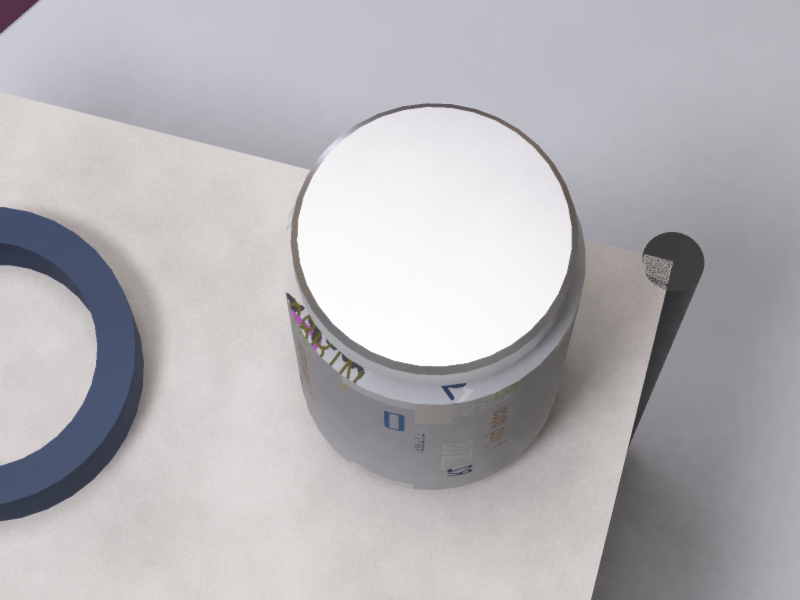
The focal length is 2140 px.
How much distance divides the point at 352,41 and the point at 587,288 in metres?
0.361

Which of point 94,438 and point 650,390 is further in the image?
point 650,390

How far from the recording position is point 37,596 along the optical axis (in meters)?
0.689

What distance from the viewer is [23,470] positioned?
67.7 centimetres

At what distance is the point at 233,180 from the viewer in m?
0.732

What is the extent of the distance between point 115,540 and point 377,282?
0.545 ft

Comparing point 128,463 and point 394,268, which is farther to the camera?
point 128,463

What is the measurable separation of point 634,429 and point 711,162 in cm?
17.4

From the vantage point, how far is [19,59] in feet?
3.429

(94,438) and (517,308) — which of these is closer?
(517,308)

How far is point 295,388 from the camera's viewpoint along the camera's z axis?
709 millimetres

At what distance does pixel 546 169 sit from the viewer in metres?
0.589

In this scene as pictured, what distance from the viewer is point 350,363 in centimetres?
58.9

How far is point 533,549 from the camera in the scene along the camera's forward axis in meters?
0.693

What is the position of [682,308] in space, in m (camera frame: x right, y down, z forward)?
(0.098, 0.003, 0.744)

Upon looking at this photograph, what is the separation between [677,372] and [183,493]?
0.360m

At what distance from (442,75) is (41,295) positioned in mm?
368

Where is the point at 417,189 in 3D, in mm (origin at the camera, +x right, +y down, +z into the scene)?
(5, -30, 587)

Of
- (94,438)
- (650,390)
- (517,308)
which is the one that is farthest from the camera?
(650,390)

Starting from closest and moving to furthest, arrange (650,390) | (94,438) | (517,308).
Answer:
(517,308) < (94,438) < (650,390)

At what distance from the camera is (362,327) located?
575mm

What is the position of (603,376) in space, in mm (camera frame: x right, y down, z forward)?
(68, 25, 710)

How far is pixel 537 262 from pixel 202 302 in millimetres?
173
